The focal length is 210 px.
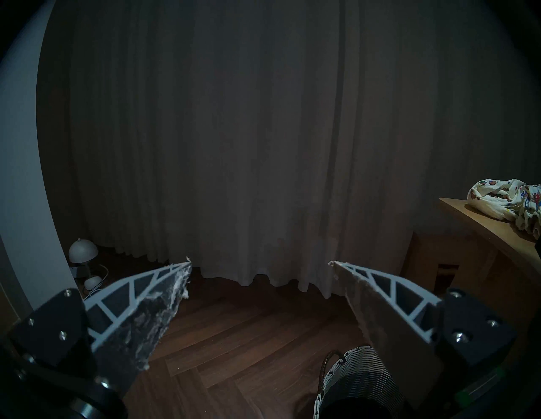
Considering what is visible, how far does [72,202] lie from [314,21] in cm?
186.2

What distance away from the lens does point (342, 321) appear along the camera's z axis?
99.0 cm

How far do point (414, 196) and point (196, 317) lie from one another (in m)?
1.24

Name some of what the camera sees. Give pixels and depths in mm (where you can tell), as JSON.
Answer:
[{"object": "hamper", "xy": [351, 377], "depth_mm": 530}, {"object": "cream bear-print garment", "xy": [503, 202]}]

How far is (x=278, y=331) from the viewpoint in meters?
0.94

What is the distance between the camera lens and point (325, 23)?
762 millimetres

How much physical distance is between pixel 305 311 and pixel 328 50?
4.121 feet

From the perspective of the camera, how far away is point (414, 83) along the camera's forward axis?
2.598 feet

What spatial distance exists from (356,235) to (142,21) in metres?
1.62

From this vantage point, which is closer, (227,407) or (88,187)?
(227,407)

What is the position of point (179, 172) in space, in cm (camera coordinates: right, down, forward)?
(-48.2, -19.8, 110.9)

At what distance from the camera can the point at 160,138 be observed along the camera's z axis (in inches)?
41.58

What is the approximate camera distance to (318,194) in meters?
1.01

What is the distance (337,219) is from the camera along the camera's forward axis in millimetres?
1026

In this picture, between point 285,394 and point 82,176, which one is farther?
point 82,176

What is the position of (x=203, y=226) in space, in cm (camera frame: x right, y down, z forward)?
(-36.5, 10.5, 117.6)

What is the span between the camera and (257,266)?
1.26m

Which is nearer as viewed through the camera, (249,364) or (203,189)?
(249,364)
